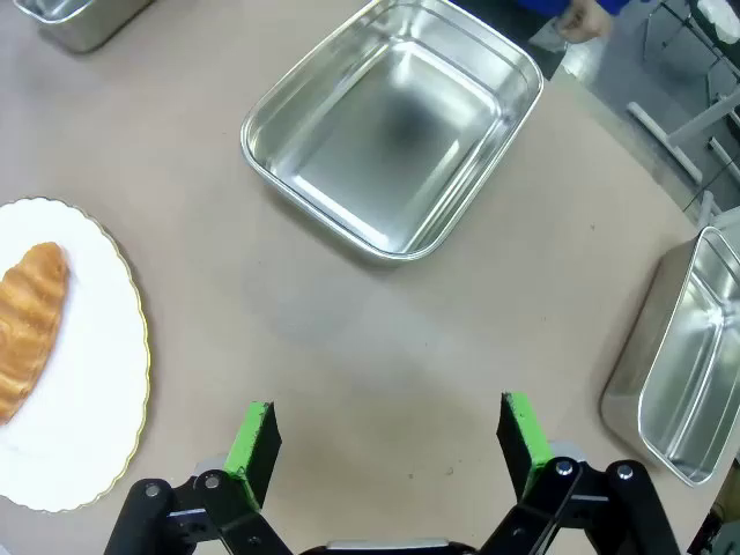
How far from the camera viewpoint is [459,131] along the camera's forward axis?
28.5 cm

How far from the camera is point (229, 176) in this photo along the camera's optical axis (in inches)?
10.28

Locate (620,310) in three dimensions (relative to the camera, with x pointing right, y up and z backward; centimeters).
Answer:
(19.2, -1.9, -28.3)

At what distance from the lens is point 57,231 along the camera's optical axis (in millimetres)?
228

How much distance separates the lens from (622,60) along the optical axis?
1.445 meters

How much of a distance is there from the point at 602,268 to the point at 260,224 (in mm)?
250

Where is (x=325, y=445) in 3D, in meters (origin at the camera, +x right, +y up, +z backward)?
(-0.028, -0.097, -0.242)

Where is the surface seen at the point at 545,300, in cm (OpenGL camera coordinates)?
(12.2, -1.0, -27.6)

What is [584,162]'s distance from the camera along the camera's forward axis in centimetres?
30.0

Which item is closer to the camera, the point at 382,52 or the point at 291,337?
the point at 291,337

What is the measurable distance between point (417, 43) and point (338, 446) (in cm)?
29.2

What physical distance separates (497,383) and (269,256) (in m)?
0.168

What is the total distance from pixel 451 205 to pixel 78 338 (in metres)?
0.261

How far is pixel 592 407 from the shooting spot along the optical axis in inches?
10.55

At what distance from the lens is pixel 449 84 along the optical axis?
28.9cm

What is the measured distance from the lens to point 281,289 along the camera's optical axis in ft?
0.833

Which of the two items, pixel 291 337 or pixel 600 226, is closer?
pixel 291 337

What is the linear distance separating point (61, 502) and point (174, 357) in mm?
139

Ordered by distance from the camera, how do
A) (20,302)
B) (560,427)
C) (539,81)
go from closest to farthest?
1. (20,302)
2. (539,81)
3. (560,427)

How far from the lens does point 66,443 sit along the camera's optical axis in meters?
0.210

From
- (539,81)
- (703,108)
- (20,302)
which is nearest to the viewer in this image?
(20,302)

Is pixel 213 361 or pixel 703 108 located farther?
pixel 703 108

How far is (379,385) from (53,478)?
23.5cm
